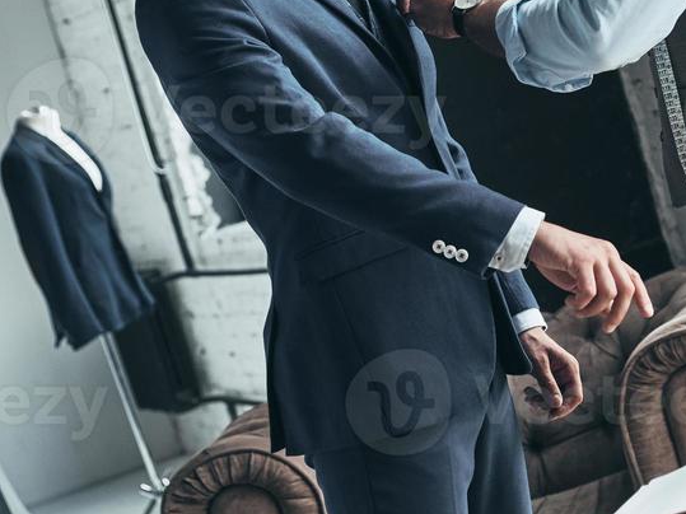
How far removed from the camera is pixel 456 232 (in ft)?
5.16

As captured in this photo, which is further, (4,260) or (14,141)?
(4,260)

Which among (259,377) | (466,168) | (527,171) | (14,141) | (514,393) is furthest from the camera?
(259,377)

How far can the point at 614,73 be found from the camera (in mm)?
3513

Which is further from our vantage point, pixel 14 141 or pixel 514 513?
pixel 14 141

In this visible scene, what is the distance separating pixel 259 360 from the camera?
19.2 feet

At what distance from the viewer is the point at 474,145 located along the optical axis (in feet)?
11.3

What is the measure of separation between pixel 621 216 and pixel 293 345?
6.64 ft

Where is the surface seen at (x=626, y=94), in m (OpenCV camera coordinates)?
(0.69, -0.39, 3.54)

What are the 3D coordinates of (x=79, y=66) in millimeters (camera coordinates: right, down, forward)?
(-1168, -853, 6702)

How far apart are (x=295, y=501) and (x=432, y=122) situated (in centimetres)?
104

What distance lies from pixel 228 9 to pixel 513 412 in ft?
1.95

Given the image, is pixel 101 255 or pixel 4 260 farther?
pixel 4 260

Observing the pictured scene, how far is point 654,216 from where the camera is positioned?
3.59 m

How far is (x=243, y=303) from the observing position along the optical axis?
19.2ft

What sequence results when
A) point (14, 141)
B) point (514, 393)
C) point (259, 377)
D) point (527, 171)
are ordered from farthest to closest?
1. point (259, 377)
2. point (14, 141)
3. point (527, 171)
4. point (514, 393)

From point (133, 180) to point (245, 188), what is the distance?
5070 mm

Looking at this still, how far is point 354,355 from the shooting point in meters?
1.64

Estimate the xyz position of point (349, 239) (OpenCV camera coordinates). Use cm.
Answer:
(1, -2, 165)

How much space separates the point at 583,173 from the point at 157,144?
3.07 m

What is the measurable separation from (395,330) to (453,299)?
0.09m

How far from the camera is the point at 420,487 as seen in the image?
1646 mm

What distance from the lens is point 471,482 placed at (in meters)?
1.75
